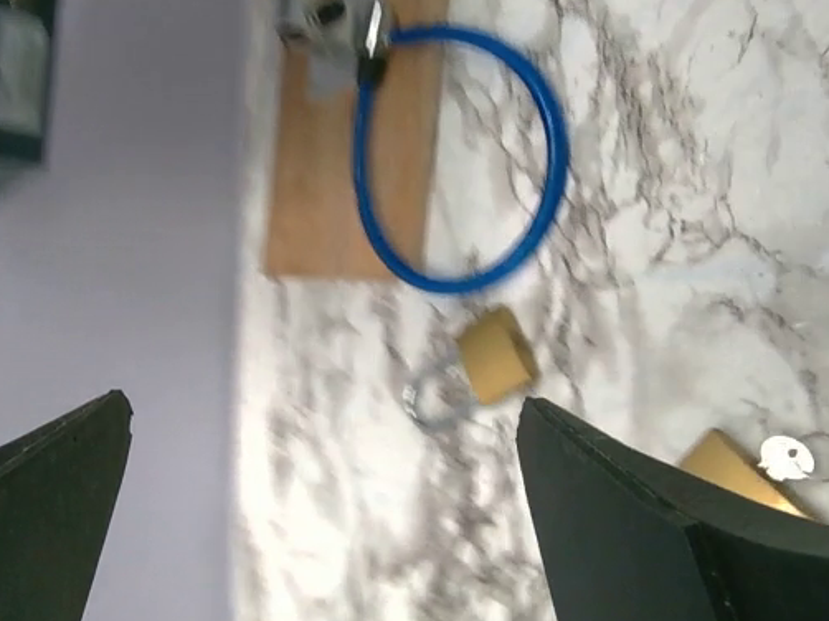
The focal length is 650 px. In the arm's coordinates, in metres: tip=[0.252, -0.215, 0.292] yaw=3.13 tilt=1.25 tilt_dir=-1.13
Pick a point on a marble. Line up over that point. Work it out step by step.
Marble: pixel (694, 299)
Going straight down, the gripper lands at: (797, 418)
Error right in the picture ≈ -0.042 m
Error up in the picture ≈ 0.066 m
Picture right, in the arm's axes = (cos(yaw), sin(yaw)) = (cos(3.13), sin(3.13)) = (-1.000, 0.012)
Picture up, in the arm's axes = (-sin(yaw), cos(yaw)) = (-0.012, -1.000)
Move = error right * picture right + error up * picture up = -0.042 * (-1.000, 0.012) + 0.066 * (-0.012, -1.000) = (0.041, -0.067) m
Target = tip + move = (0.252, -0.215) + (0.041, -0.067) = (0.293, -0.282) m
Length of the move = sqrt(0.041^2 + (-0.067)^2) = 0.079 m
Already lined up (within 0.02 m)? 0.079 >= 0.02, so no
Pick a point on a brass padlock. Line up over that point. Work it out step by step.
Brass padlock: pixel (491, 357)
Going straight down, the gripper lands at: (797, 418)
Error right in the picture ≈ -0.169 m
Error up in the picture ≈ 0.044 m
Picture right, in the arm's axes = (cos(yaw), sin(yaw)) = (cos(3.13), sin(3.13)) = (-1.000, 0.012)
Picture up, in the arm's axes = (-sin(yaw), cos(yaw)) = (-0.012, -1.000)
Move = error right * picture right + error up * picture up = -0.169 * (-1.000, 0.012) + 0.044 * (-0.012, -1.000) = (0.168, -0.046) m
Target = tip + move = (0.252, -0.215) + (0.168, -0.046) = (0.420, -0.261) m
Length of the move = sqrt(0.168^2 + (-0.046)^2) = 0.174 m
Already lined up (within 0.02 m)? 0.174 >= 0.02, so no
